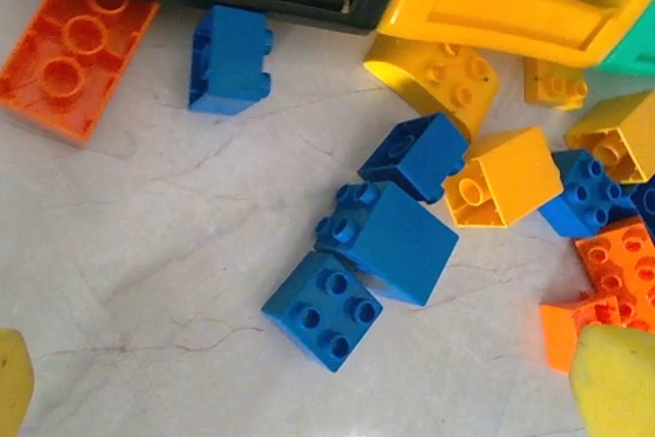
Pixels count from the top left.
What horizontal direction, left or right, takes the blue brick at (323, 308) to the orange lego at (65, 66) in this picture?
Left.
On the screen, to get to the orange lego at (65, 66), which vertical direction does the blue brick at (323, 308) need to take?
Up.
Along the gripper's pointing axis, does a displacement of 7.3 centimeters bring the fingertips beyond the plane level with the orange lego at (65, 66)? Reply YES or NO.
NO.
